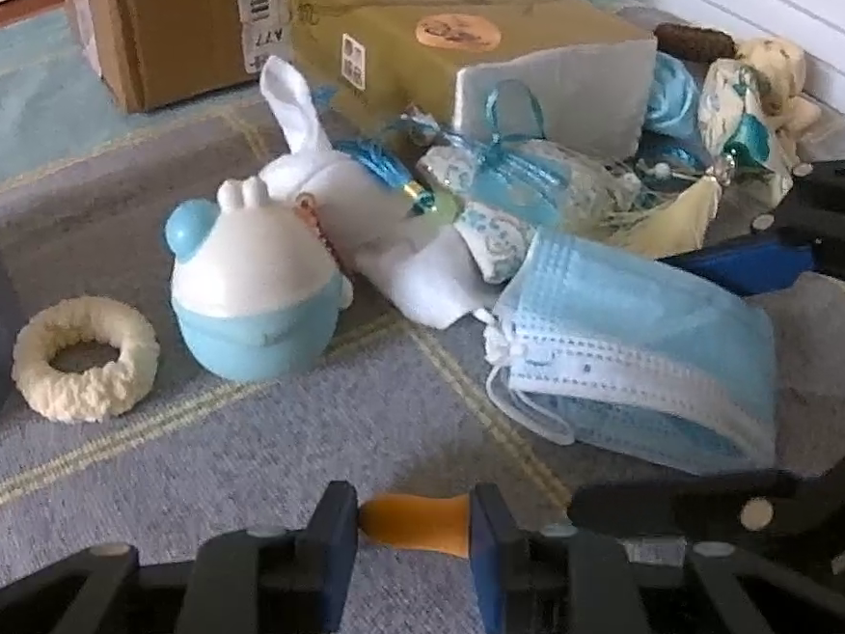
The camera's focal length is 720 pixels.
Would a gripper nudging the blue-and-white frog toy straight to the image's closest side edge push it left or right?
left
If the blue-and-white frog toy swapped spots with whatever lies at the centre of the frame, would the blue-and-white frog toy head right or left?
right
